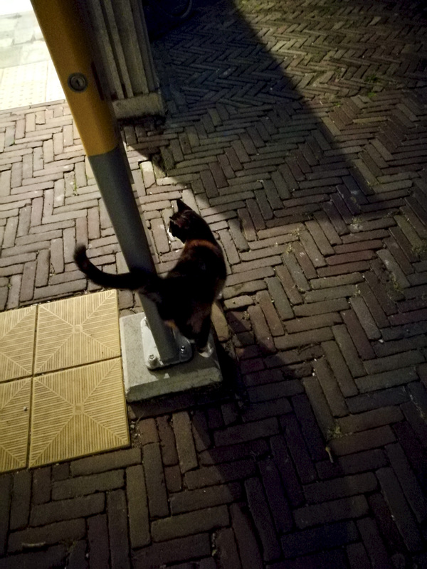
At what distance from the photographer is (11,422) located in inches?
98.5

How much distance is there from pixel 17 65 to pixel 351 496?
6.47m

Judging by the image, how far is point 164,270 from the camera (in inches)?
126

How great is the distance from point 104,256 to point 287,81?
3.41 m

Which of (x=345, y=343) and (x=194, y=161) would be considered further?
(x=194, y=161)

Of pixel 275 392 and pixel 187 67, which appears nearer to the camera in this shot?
pixel 275 392

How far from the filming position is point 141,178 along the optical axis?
154 inches

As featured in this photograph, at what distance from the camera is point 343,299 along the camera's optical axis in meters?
2.98

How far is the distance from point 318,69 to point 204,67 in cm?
151

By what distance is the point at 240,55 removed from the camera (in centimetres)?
547

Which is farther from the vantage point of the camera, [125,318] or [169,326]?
[125,318]

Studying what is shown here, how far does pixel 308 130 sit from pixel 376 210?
53.7 inches

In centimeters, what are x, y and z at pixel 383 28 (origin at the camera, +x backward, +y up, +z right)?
(-575, 378, 251)

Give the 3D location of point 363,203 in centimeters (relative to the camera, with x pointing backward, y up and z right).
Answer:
(-359, 75, 138)

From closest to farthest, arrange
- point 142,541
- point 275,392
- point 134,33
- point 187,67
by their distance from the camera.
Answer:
point 142,541
point 275,392
point 134,33
point 187,67

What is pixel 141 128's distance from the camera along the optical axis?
4.44 metres

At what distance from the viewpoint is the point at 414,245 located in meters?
3.26

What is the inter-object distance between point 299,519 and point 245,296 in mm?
1509

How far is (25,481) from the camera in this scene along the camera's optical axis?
7.49 feet

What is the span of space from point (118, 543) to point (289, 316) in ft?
5.83

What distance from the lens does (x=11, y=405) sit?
2.57m

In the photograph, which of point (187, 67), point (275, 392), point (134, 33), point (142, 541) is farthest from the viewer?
point (187, 67)

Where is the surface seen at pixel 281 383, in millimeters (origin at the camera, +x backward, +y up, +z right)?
(-2586, -654, 451)
